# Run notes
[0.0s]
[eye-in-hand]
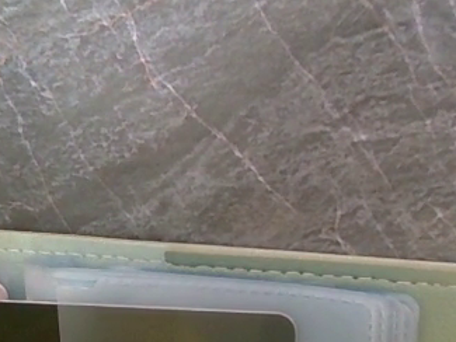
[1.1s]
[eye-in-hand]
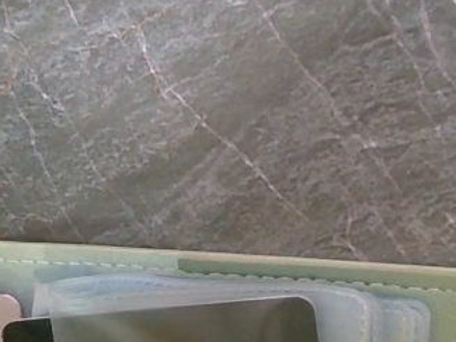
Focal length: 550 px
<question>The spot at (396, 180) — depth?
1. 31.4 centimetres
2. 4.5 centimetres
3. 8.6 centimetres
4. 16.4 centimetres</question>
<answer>3.</answer>
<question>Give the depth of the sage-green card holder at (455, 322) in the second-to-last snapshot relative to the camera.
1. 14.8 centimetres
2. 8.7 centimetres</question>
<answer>2.</answer>
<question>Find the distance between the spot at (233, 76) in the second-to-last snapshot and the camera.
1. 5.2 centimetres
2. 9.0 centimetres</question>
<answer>2.</answer>
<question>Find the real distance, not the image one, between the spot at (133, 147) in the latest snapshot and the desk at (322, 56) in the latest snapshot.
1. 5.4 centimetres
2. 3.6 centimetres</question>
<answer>2.</answer>
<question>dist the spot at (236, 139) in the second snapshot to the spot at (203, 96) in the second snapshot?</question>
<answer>0.9 centimetres.</answer>
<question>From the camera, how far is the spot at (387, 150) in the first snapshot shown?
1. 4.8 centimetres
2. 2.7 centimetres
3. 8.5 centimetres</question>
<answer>3.</answer>
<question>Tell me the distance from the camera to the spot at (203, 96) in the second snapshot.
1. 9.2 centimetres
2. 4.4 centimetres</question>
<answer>1.</answer>
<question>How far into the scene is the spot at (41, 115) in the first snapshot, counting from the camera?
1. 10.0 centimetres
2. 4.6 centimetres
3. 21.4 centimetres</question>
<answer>1.</answer>
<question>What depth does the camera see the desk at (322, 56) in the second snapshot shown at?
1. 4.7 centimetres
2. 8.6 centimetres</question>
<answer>2.</answer>
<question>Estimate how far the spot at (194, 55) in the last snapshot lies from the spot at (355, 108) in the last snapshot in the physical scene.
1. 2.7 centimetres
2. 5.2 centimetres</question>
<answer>1.</answer>
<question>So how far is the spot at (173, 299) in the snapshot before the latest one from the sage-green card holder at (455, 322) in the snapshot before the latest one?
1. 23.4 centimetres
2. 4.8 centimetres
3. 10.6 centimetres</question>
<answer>2.</answer>
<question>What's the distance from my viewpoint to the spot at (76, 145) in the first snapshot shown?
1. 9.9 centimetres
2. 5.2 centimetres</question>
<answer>1.</answer>
